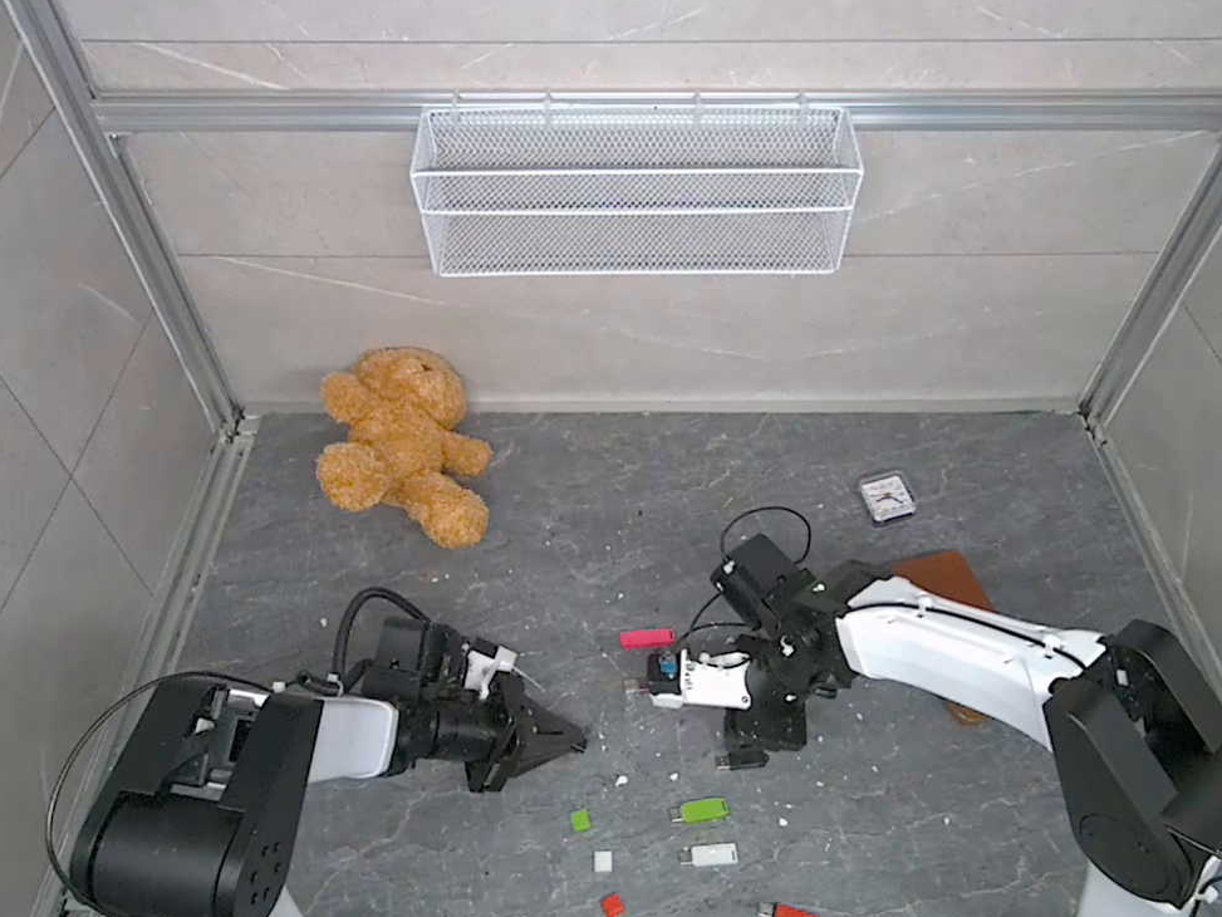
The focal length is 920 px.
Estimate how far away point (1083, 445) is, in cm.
120.4
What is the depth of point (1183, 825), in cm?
48.7
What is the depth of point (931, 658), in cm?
59.7
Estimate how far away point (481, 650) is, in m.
0.919
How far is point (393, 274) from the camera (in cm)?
109.8
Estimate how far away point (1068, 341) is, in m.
1.190
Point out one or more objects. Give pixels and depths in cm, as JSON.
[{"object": "white wire mesh basket", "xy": [481, 206], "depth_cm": 95.4}, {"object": "brown teddy bear", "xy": [402, 407], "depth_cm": 111.3}, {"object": "small square pink-white packet", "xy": [888, 496], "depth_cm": 111.2}]
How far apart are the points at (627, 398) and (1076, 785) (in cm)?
84.7
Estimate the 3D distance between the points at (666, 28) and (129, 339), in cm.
69.5
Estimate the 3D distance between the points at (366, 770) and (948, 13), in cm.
85.3
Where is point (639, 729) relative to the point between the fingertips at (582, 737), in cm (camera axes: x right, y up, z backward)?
5.7, -0.3, -4.2
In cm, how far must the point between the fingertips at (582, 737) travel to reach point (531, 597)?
20.2
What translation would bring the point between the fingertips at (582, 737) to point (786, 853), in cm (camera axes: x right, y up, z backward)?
19.4, -10.0, 3.4
